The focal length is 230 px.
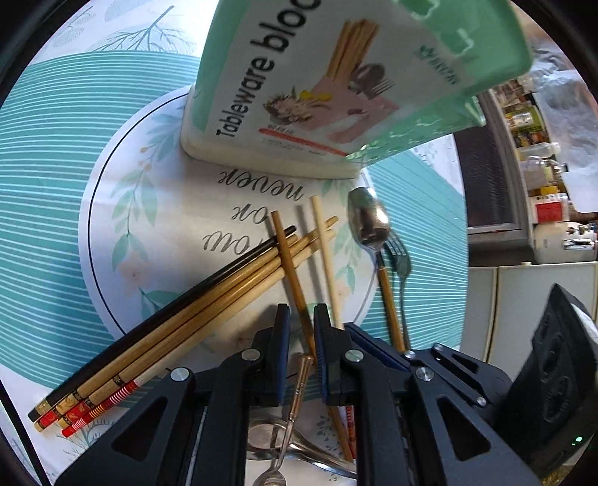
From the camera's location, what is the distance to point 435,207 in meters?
0.25

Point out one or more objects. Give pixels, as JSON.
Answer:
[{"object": "tablecloth", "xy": [56, 209]}, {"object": "dark-framed glass door", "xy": [486, 180]}]

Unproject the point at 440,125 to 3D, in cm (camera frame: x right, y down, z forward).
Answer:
(7.3, -6.5, 8.8)

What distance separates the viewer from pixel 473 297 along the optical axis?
1.677ft

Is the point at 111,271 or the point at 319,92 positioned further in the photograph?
the point at 111,271

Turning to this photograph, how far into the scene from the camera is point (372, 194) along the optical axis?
172 mm

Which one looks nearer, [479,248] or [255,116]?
[255,116]

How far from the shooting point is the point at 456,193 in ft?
0.97

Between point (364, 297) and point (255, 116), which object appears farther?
point (364, 297)

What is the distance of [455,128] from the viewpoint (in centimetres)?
8.7

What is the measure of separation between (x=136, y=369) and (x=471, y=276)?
0.74 m

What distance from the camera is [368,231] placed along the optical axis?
0.17m

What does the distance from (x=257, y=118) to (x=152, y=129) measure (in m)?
0.09

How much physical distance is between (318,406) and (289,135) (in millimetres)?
183

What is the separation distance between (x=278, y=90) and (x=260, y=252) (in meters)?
0.09

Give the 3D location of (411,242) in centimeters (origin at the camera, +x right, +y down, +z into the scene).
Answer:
(11.9, -1.1, 22.0)

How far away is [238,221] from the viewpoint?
0.14 meters

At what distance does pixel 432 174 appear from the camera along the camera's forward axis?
10.22 inches
